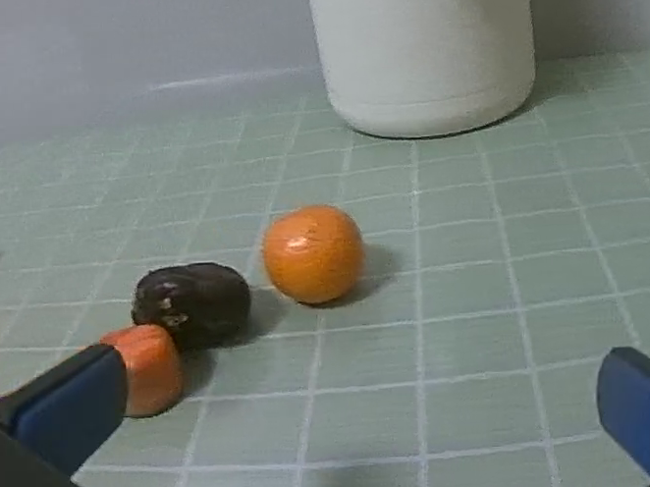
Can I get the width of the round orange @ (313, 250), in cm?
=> approx. 3.7 centimetres
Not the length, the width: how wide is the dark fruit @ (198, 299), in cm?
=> approx. 4.3 centimetres
